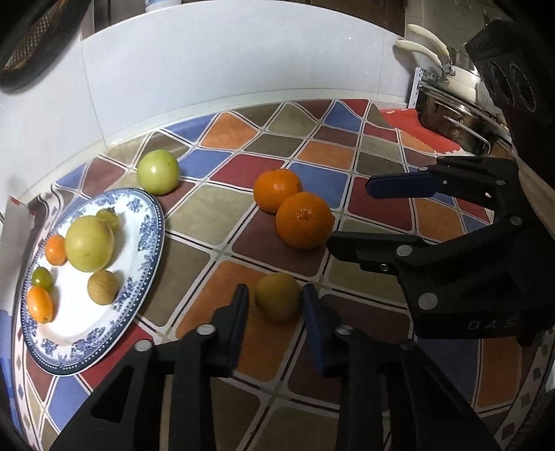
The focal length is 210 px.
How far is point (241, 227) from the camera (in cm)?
17.6
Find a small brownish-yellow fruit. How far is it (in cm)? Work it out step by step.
Pixel: (278, 290)
Opposite edges: (278, 272), (278, 322)
Apparent size = 322 - 272 = 50 px
True size ~ 2.9 cm
Distance = focal length * true size / apparent size = 210 * 2.9 / 50 = 12.2 cm
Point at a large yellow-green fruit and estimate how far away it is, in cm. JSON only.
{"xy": [95, 240], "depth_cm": 12.5}
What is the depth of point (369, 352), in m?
0.062
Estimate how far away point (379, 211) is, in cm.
18.9
